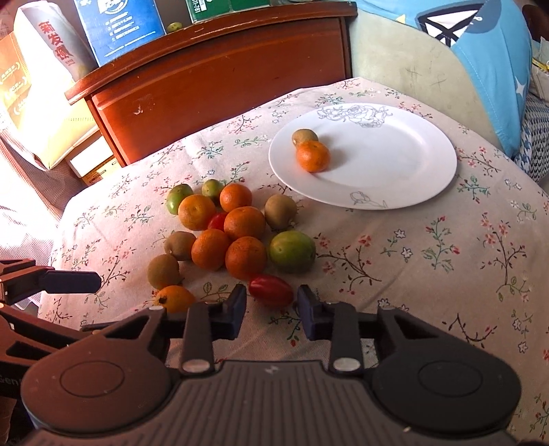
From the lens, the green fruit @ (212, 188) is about 9.5 in away.
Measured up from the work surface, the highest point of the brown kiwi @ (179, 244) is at 0.8 in.
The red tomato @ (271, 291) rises 0.6 in from the work surface.
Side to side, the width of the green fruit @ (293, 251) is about 1.3 in.
